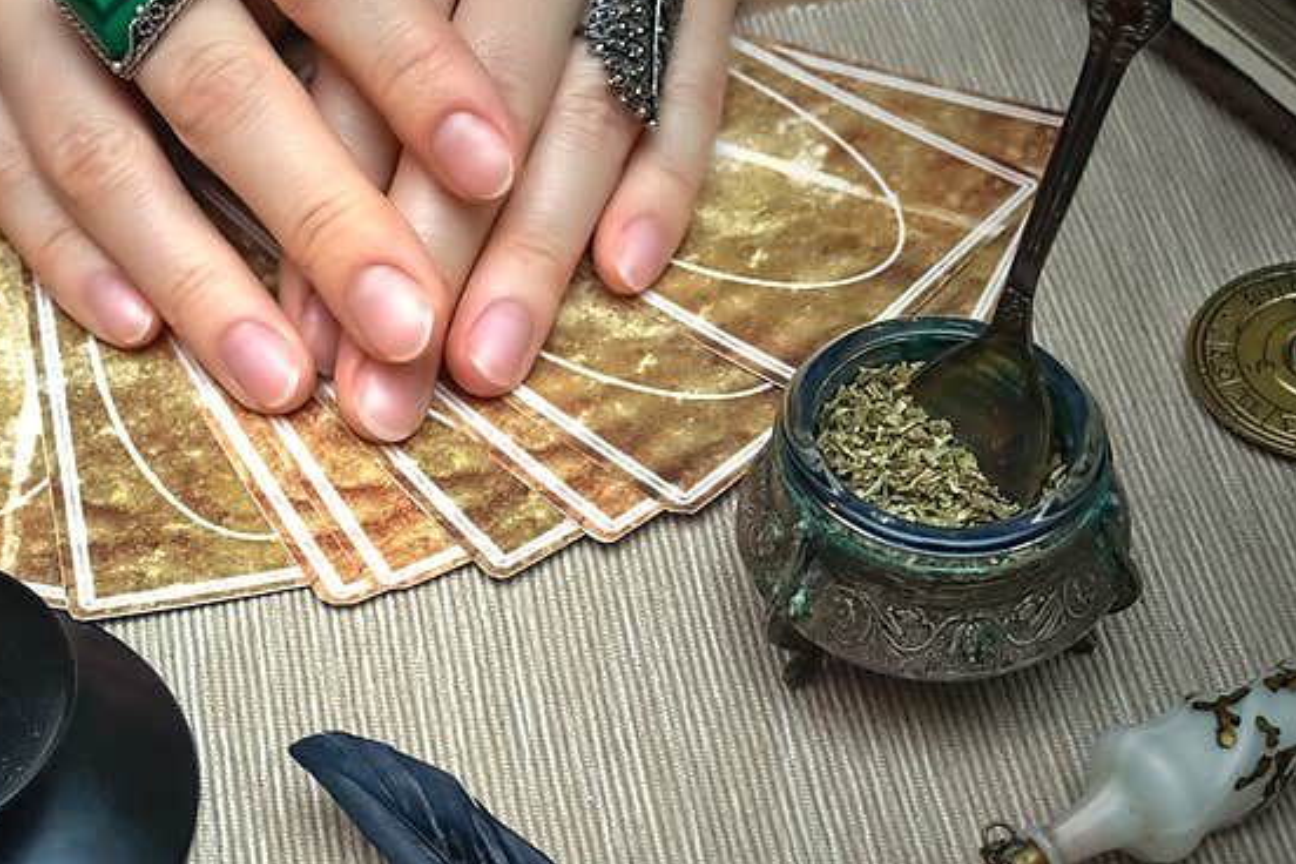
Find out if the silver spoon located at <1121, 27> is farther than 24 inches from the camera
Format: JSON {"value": false}
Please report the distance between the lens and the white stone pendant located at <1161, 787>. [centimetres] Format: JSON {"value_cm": 49.4}
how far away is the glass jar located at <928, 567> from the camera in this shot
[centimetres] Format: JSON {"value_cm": 48.7}
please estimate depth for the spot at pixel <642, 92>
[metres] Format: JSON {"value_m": 0.585}
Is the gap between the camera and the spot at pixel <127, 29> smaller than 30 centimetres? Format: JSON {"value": false}
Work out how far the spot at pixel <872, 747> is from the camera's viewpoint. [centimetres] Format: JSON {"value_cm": 52.3}
